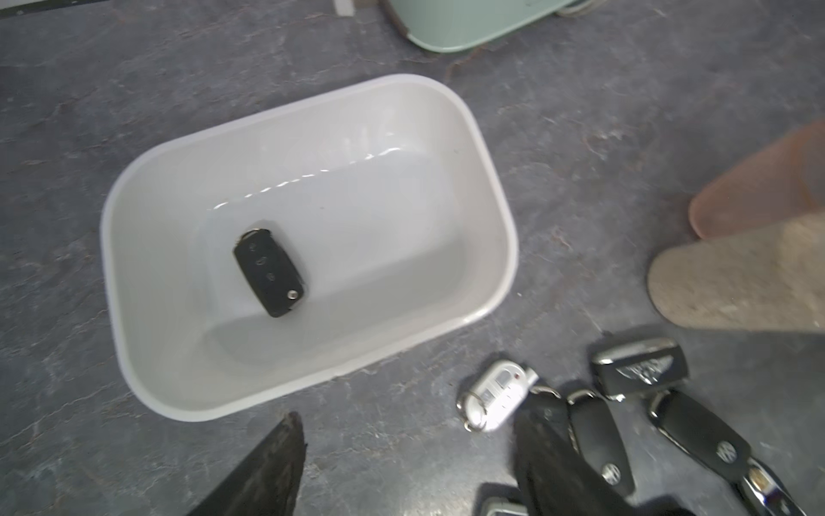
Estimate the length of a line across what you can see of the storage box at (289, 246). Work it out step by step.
Real span ≈ 25.2 cm
Opposite edges: (108, 308), (497, 176)
Span in pixels = √((497 - 108)² + (308 - 176)²) = 411 px
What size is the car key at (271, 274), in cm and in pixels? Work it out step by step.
Real span ≈ 6.9 cm
Opposite edges: (245, 232), (292, 308)
Span in pixels = √((292 - 245)² + (308 - 232)²) = 89 px
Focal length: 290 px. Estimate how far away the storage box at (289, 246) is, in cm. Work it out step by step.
Distance from the camera = focal length · real span / span in pixels = 290 · 25.2 / 411 = 17.8 cm
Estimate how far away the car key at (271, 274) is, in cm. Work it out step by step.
Distance from the camera = focal length · real span / span in pixels = 290 · 6.9 / 89 = 22.5 cm
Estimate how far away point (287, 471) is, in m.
0.081
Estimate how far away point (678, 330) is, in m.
0.235
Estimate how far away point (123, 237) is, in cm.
18.7
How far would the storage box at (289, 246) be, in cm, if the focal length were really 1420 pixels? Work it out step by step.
Distance from the camera = focal length · real span / span in pixels = 1420 · 25.2 / 411 = 87.1 cm
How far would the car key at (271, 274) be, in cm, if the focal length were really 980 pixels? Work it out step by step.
Distance from the camera = focal length · real span / span in pixels = 980 · 6.9 / 89 = 76.0 cm
